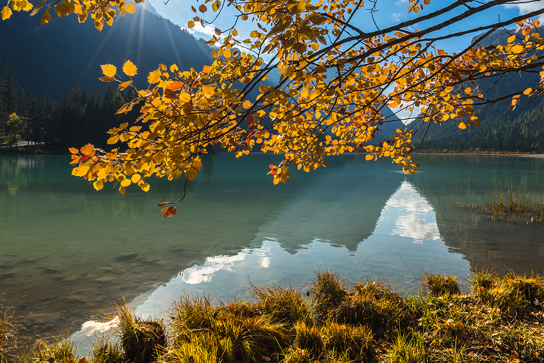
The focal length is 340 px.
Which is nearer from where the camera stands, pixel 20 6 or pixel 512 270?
pixel 20 6

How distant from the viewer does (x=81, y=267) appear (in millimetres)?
10147

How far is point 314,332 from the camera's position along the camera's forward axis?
4834mm

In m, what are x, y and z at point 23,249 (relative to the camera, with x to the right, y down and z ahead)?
(-8.63, 2.29, 11.92)

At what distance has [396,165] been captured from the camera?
6231 centimetres

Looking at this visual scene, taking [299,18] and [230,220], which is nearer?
[299,18]

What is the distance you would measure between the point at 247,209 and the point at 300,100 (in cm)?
1716

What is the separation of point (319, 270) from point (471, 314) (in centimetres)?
454

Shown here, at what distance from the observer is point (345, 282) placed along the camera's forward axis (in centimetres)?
866

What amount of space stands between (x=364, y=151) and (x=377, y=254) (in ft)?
24.5

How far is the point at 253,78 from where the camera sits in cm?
250

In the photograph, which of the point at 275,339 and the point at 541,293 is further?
the point at 541,293

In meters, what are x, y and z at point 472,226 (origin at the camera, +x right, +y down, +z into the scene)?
(9.50, 2.04, 16.64)

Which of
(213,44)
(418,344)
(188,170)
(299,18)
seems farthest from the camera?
(418,344)

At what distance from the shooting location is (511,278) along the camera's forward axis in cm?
686

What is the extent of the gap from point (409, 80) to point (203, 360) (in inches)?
157

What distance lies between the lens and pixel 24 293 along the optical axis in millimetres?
8270

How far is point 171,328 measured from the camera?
229 inches

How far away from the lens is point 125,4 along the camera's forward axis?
315cm

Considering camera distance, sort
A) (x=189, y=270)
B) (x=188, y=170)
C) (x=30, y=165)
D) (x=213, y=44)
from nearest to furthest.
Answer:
(x=188, y=170), (x=213, y=44), (x=189, y=270), (x=30, y=165)

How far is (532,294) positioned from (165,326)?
6478mm

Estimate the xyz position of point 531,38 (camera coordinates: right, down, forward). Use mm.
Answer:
(2869, -1591, 3710)

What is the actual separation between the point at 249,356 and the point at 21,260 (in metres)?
9.67
